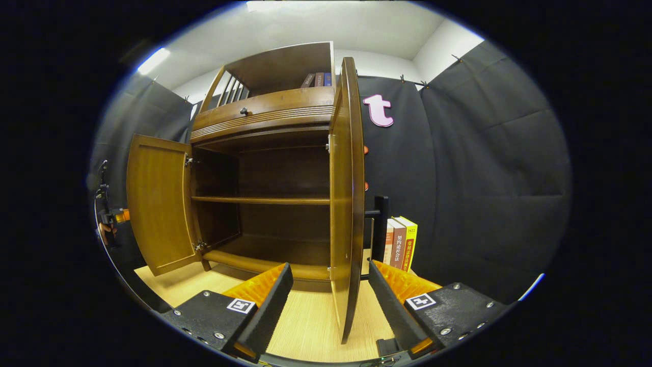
Operator: distance from camera to the spot at pixel (261,114)? I need it in m. Digits only.
Robot: 0.439
Operator: Is the spot at pixel (219,93) set back farther from the camera than the spot at pixel (326,187)? Write 1 for yes and 0 for no.
Robot: 1
Operator: what is distance between the spot at pixel (326,187) and the spot at pixel (219,93)
I need it in m. Digits only.
Robot: 1.459
Operator: Find the distance between the spot at pixel (318,145) and the spot at pixel (261,114). I need it in m. Digits only.
Robot: 0.325
Operator: Estimate the real-world distance between the spot at pixel (207,218) and the spot at pixel (300,231). I need it in m. Digits only.
Robot: 0.468
Operator: is the camera less than 0.85 m away from the spot at pixel (207,218)
Write 1 for yes and 0 for no.
Robot: 1
